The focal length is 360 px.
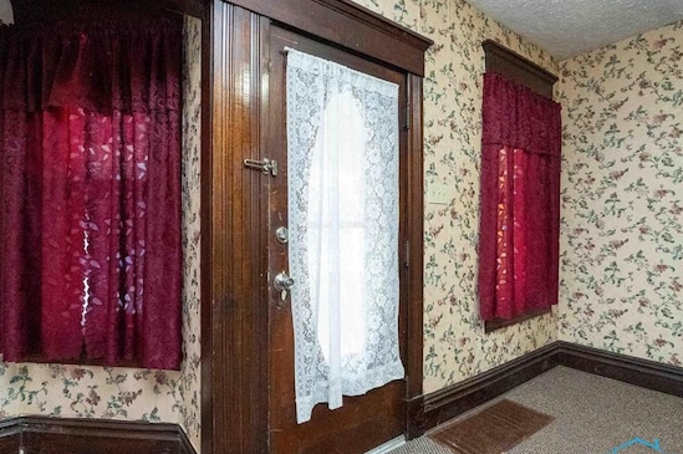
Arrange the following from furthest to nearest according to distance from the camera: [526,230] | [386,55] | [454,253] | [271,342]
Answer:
1. [526,230]
2. [454,253]
3. [386,55]
4. [271,342]

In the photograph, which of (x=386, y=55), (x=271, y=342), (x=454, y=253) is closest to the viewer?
(x=271, y=342)

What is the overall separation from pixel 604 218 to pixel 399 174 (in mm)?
1825

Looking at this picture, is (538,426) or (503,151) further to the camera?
(503,151)

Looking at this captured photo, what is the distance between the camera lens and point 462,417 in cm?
201

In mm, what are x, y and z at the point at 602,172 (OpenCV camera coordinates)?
(1922, -402, 2610)

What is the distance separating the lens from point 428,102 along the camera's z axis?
1.90 m

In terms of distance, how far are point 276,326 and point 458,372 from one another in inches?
48.3

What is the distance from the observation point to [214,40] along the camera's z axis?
1251mm

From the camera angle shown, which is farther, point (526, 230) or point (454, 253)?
point (526, 230)

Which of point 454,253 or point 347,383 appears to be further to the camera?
point 454,253

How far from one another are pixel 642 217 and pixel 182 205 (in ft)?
9.47

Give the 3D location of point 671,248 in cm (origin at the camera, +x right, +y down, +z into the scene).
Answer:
(216, 14, 231)

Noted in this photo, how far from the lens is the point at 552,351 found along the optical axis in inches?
108

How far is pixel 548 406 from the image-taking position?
6.98ft

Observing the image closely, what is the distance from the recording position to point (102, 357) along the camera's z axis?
1.60m

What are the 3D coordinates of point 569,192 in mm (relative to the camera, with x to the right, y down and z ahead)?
(1797, -274, 2802)

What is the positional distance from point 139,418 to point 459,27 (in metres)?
2.61

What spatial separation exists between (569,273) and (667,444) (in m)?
1.30

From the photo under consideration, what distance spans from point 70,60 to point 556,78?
312 cm

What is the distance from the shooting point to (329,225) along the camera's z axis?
153 cm

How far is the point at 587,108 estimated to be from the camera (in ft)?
8.84

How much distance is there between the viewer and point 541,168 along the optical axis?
2600 millimetres
